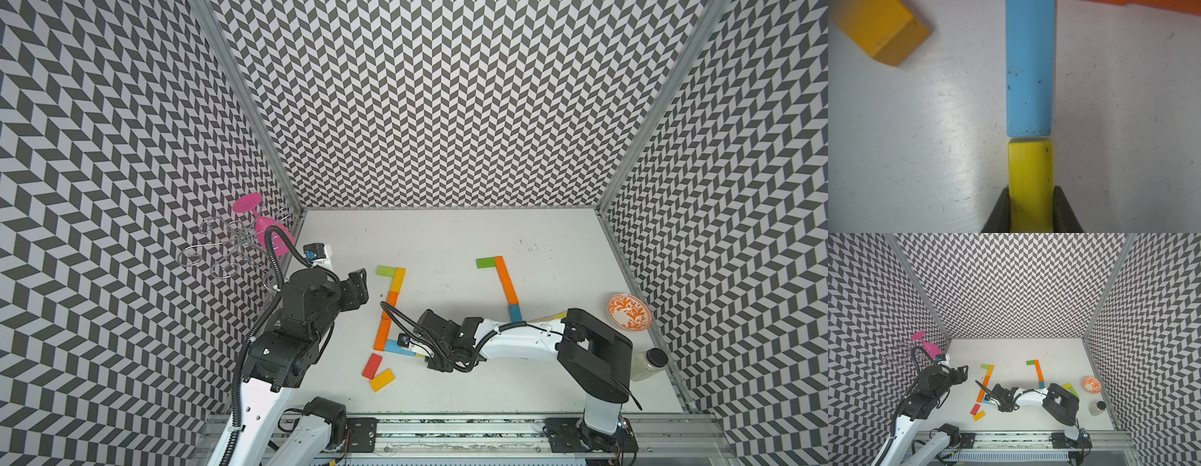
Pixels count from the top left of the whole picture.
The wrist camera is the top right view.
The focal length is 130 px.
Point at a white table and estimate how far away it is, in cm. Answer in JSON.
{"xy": [909, 141], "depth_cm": 8.2}
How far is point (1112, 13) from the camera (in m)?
0.096
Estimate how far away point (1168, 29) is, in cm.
10.6
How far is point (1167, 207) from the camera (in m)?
0.124
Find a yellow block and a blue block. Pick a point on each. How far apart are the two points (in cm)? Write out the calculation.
Yellow block: pixel (1030, 171), depth ≈ 7.6 cm
Blue block: pixel (1029, 68), depth ≈ 7.9 cm
Gap in the image plane ≈ 5.7 cm
Depth gap = 7.9 - 7.6 = 0.3 cm
Total distance = √(gap in the image plane² + depth gap²) = √(5.7² + 0.3²) = 5.7 cm
